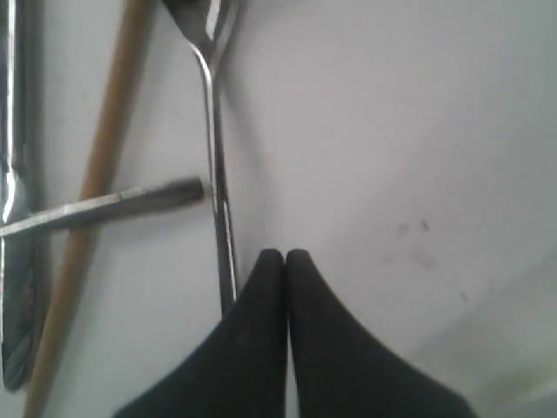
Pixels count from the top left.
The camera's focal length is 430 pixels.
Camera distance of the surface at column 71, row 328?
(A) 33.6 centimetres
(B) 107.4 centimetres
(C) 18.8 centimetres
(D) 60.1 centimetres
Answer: C
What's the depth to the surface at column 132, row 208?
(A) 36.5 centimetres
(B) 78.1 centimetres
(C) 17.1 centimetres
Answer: C
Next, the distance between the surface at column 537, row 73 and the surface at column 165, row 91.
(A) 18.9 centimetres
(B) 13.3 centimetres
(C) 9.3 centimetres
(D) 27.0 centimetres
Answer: B
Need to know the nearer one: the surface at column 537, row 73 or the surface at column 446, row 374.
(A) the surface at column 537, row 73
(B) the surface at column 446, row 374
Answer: A
